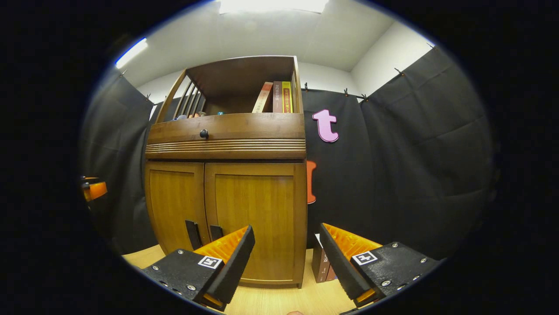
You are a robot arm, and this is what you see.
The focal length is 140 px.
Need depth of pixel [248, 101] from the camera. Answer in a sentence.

It's about 33.4 inches away.

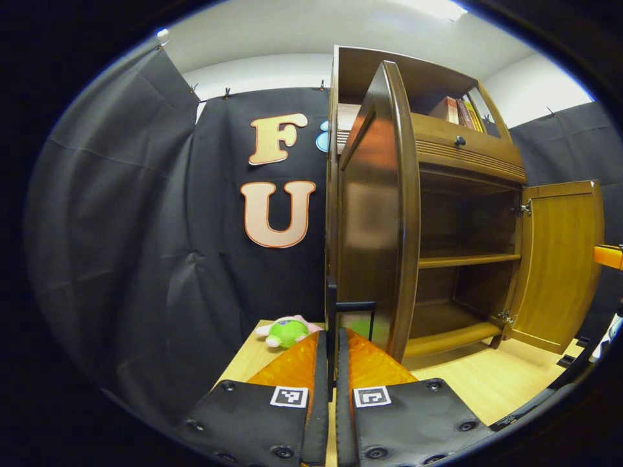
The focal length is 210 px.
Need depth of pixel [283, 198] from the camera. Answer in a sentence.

It's about 34.3 inches away.

